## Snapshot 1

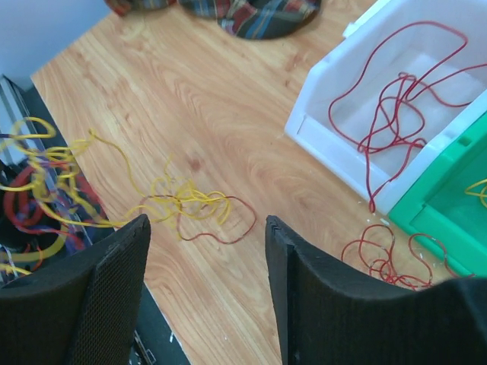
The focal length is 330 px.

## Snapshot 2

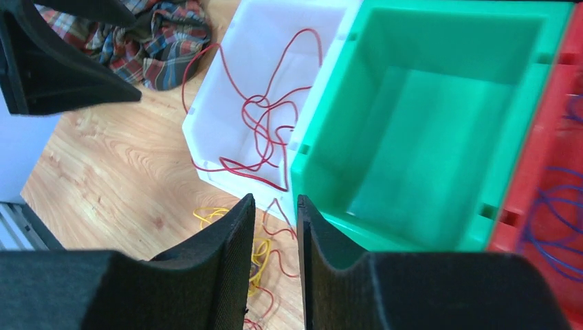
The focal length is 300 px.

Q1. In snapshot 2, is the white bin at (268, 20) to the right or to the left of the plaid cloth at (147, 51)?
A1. Right.

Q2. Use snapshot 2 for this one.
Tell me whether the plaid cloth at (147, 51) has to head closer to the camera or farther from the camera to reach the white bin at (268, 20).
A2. Closer.

